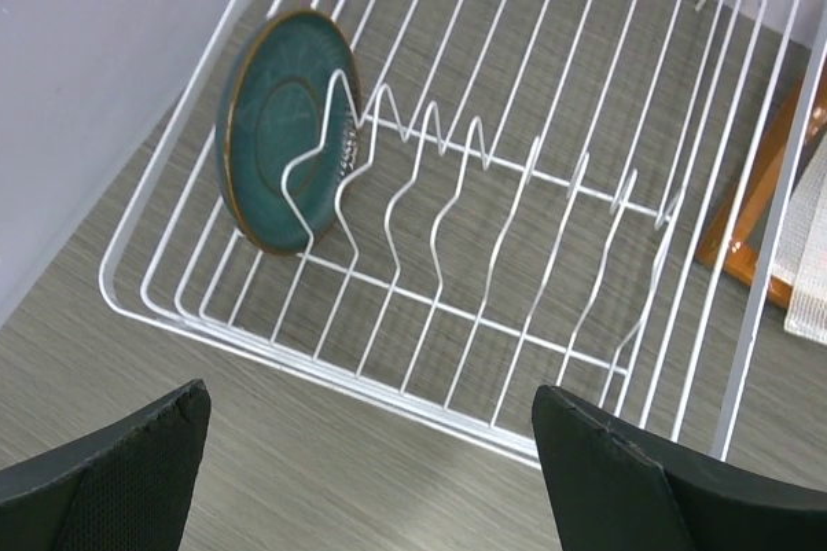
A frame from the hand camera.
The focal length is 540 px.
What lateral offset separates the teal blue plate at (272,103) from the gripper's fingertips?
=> Left: 5.8 cm
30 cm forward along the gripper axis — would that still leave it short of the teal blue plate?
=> No
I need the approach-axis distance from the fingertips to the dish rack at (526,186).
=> 24.4 cm
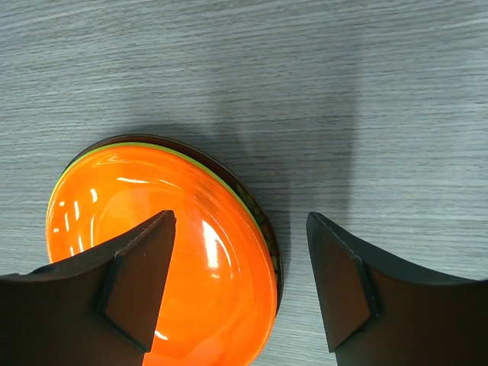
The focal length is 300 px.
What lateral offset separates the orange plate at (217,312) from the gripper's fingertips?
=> Left: 1.3 cm
